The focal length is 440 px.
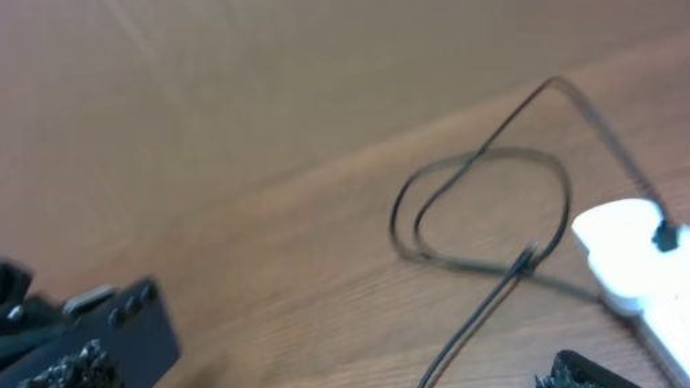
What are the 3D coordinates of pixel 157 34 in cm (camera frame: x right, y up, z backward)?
(-25.6, 21.8, -60.1)

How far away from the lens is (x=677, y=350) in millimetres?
283

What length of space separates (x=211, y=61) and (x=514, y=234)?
1.514 feet

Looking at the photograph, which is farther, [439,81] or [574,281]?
[439,81]

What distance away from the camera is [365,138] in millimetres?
689

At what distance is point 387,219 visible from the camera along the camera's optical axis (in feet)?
1.753

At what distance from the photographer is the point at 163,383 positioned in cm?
49.0

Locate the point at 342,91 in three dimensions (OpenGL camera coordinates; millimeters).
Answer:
(-3, 149, -646)

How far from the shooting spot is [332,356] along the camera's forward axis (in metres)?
0.420

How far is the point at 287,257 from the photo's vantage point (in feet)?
1.847

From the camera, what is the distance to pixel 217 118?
2.204ft

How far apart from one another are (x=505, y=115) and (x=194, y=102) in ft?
1.460

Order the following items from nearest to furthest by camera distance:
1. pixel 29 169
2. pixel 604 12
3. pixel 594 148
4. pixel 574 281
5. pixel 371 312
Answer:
pixel 574 281
pixel 371 312
pixel 594 148
pixel 604 12
pixel 29 169

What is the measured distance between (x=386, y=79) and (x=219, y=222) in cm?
34.3

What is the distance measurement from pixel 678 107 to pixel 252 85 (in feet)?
1.715

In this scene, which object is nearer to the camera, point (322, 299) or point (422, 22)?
point (322, 299)

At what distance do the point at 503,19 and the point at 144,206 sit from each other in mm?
645

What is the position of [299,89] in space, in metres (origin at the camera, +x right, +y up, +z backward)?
(-0.066, 0.151, -0.645)

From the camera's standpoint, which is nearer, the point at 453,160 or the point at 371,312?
the point at 371,312

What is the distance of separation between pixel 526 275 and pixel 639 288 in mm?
107

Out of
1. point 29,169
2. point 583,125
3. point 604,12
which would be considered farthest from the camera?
point 29,169

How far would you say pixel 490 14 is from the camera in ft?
1.911

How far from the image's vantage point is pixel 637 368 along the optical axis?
12.00 inches
